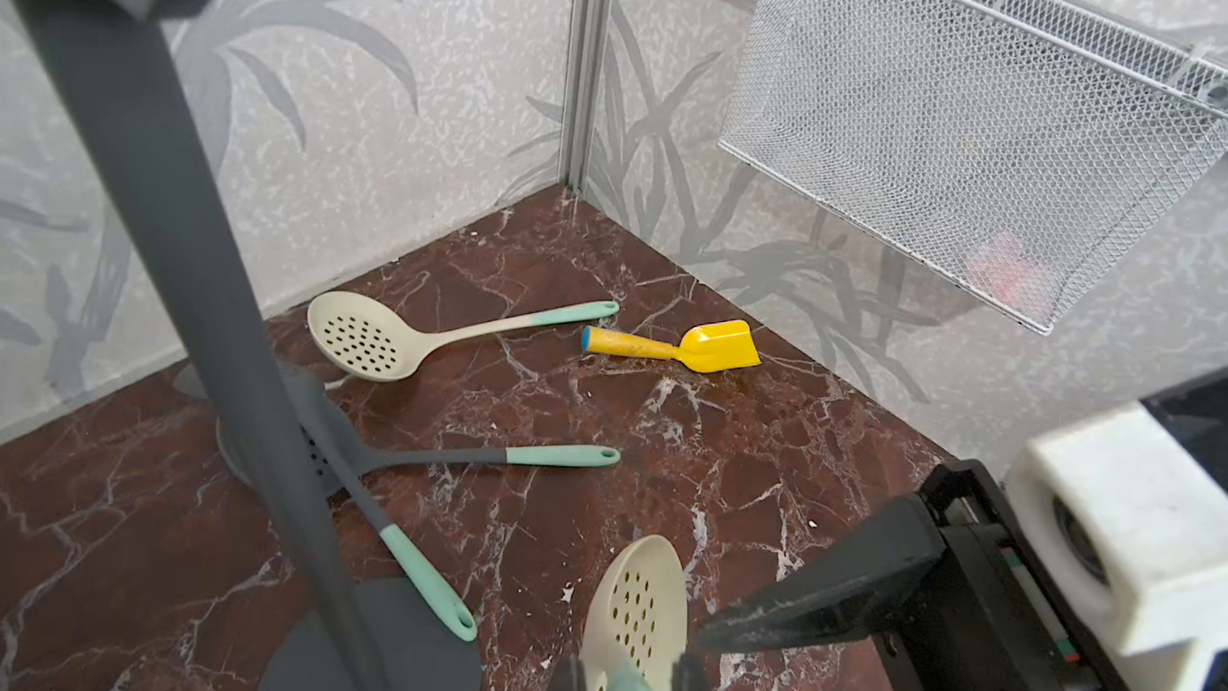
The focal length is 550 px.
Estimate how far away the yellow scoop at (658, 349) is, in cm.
63.9
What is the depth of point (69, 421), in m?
0.444
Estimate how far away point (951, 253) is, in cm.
48.6
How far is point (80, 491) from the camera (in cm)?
41.2
